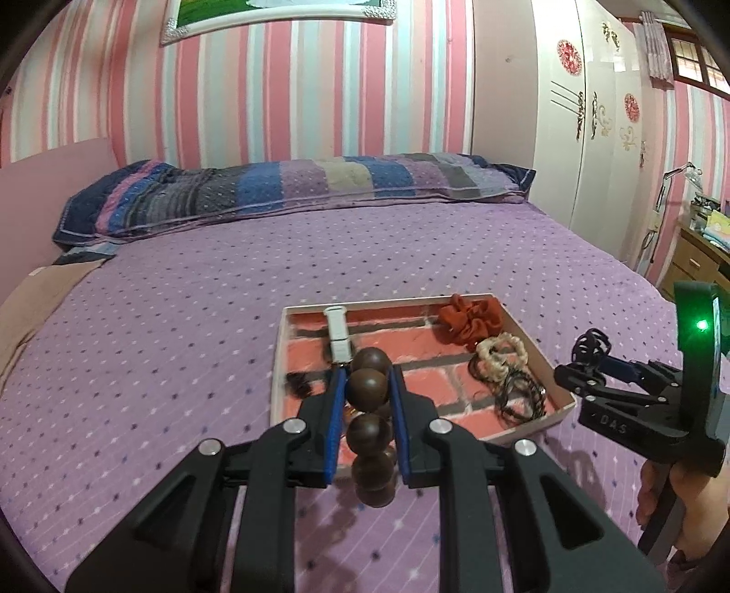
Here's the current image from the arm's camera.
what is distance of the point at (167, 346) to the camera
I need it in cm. 36.1cm
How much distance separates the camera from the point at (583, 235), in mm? 1353mm
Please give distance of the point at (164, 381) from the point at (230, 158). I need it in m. 1.441m
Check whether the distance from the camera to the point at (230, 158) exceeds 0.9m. yes
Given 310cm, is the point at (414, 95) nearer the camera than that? yes
